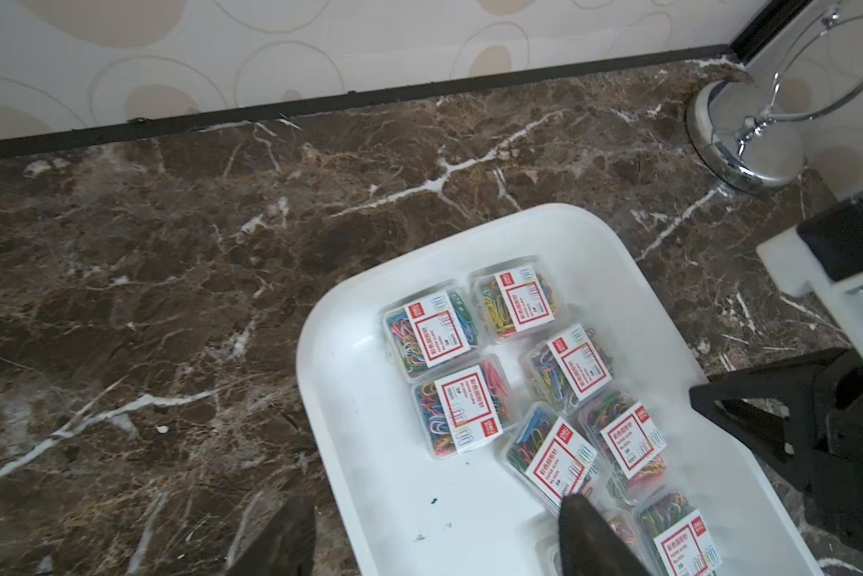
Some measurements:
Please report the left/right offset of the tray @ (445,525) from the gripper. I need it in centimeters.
right 0.7
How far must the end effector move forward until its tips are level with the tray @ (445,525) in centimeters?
11.2
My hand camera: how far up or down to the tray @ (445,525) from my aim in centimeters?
down 16.6
